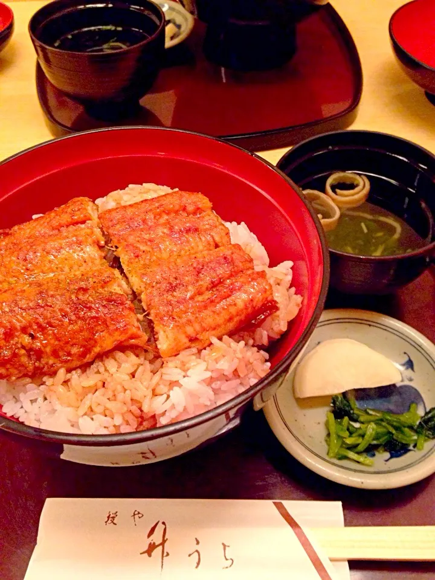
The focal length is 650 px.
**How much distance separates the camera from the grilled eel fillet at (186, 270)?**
I'd estimate 36.4 centimeters.

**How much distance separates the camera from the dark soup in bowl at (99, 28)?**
I'd estimate 48.7 centimeters.

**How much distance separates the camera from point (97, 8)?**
I'd estimate 48.1 centimeters.

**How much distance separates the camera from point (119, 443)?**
I'd estimate 28.9 centimeters.

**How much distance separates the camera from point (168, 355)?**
I'd estimate 34.2 centimeters.

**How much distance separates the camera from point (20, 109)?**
I'd estimate 53.8 centimeters.

